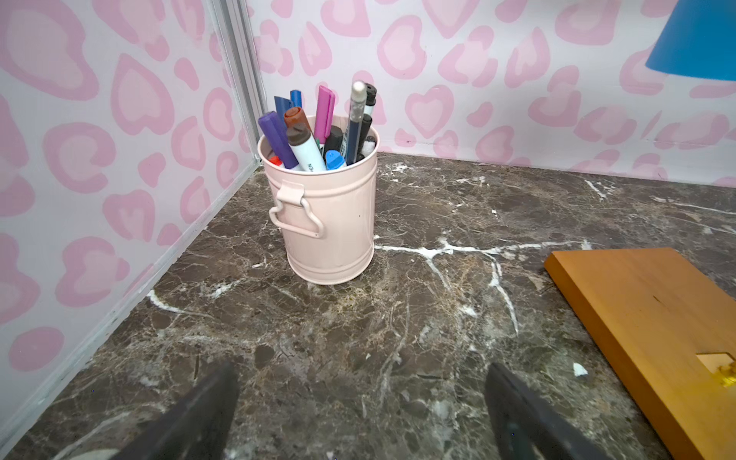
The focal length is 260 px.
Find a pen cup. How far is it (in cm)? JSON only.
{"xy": [323, 211], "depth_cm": 18.9}
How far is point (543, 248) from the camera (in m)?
0.275
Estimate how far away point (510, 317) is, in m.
0.220
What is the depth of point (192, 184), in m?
0.359
